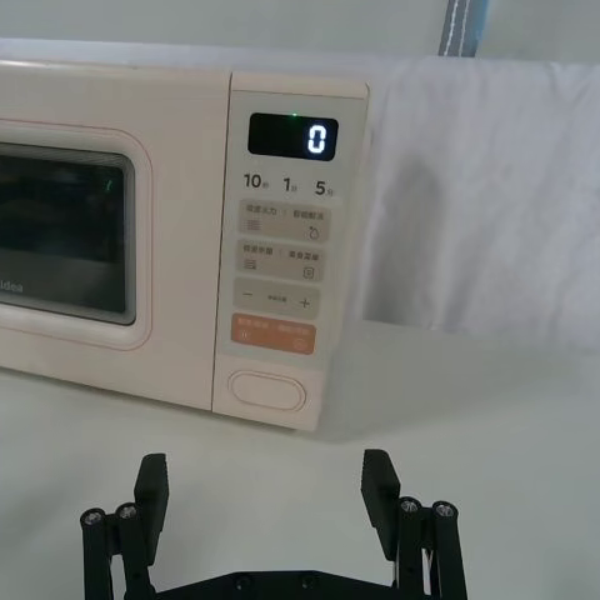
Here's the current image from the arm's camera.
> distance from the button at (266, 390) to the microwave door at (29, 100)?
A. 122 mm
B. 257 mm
B.
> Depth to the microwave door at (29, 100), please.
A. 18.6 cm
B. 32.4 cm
B.
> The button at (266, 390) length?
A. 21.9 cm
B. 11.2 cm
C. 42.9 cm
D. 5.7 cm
D.
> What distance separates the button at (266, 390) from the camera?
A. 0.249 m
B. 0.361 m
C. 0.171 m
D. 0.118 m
B.
